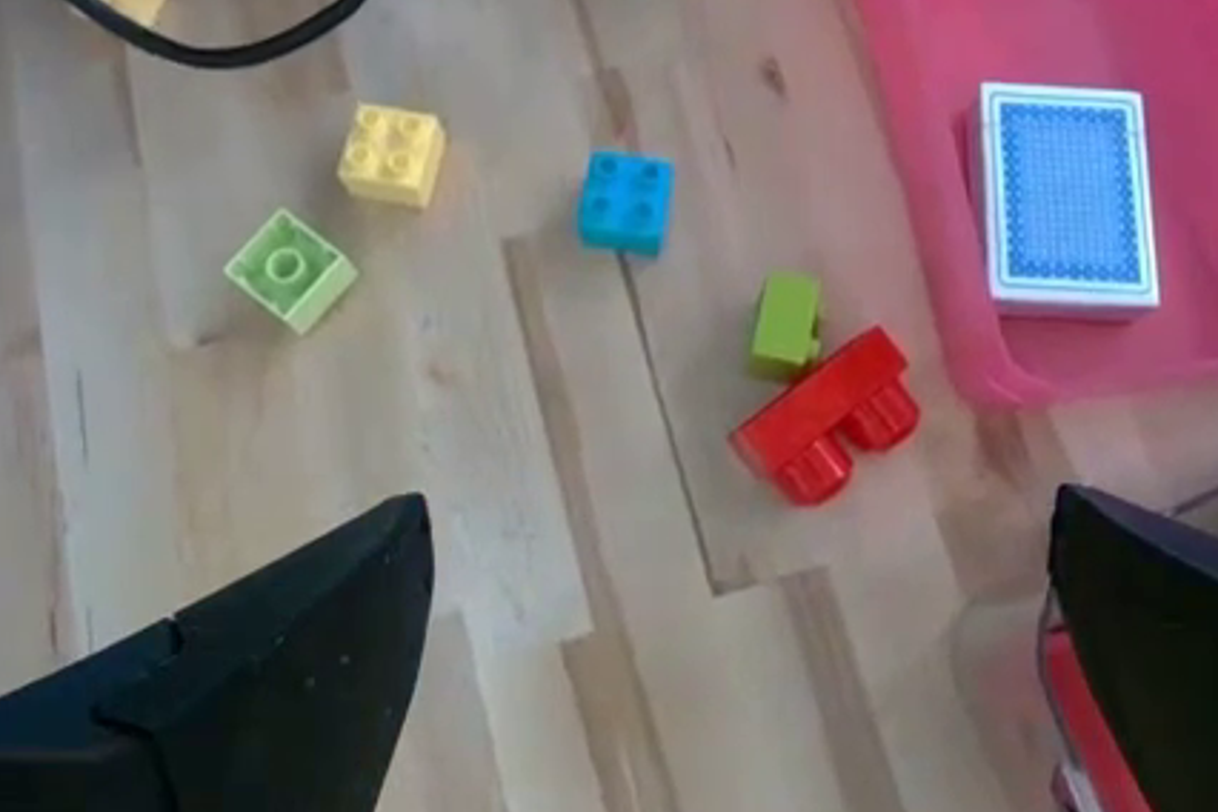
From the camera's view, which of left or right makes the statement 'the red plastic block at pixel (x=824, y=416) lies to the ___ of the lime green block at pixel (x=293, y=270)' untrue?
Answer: left
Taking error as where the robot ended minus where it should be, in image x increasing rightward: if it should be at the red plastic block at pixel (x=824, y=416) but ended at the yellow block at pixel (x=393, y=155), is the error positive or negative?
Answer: negative
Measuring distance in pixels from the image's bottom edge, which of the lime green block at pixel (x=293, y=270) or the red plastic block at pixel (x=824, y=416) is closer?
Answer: the red plastic block
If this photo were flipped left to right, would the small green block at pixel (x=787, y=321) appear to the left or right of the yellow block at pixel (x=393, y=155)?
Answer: left
